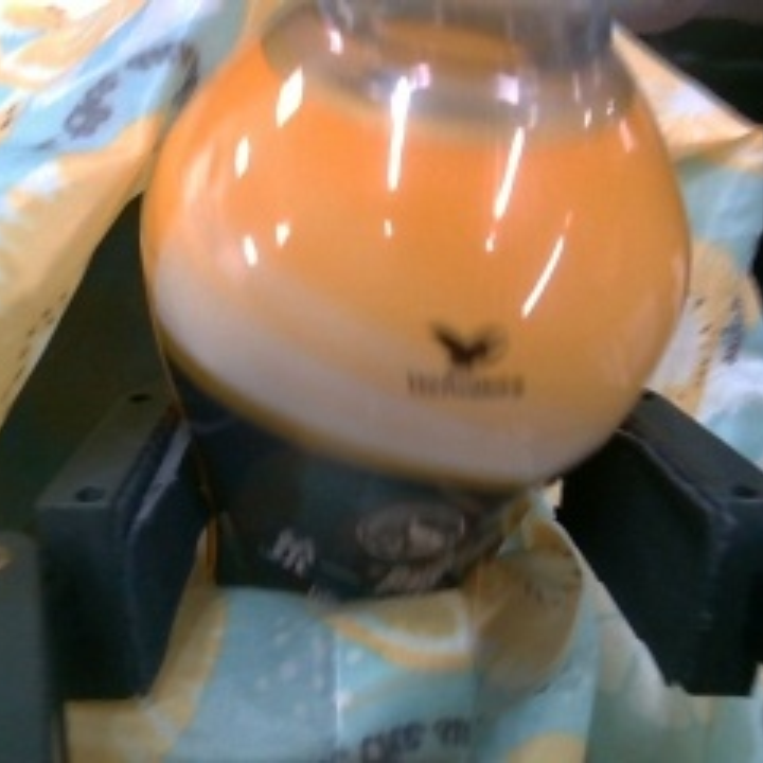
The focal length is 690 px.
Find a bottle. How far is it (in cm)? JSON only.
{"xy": [414, 233], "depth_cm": 6.1}
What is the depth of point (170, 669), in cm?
8.0
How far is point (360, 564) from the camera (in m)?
0.082
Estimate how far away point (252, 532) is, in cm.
8.4
